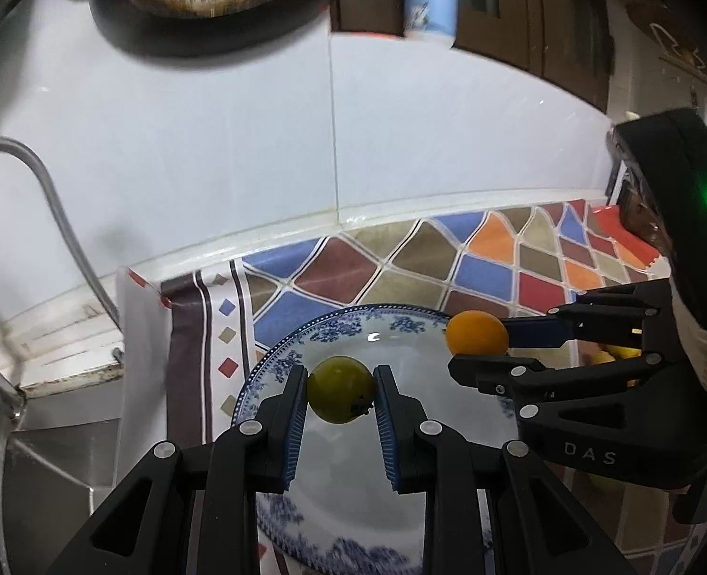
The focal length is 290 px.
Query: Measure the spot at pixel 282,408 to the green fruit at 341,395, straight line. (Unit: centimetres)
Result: The actual distance between the spot at pixel 282,408 and the green fruit at 341,395 is close to 2.5 cm.
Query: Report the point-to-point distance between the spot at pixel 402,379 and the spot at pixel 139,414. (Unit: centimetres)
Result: The spot at pixel 402,379 and the spot at pixel 139,414 are 20.3 cm apart.
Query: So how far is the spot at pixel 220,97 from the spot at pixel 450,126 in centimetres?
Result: From the spot at pixel 220,97 to the spot at pixel 450,126 it is 24.4 cm.
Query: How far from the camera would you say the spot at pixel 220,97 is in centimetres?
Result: Measured from the camera, the spot at pixel 220,97 is 18.9 cm away.
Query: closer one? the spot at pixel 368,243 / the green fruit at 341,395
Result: From the camera's viewpoint, the closer of the spot at pixel 368,243 and the green fruit at 341,395 is the green fruit at 341,395.
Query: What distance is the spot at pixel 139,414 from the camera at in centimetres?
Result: The estimated depth of the spot at pixel 139,414 from the camera is 15.5 cm.
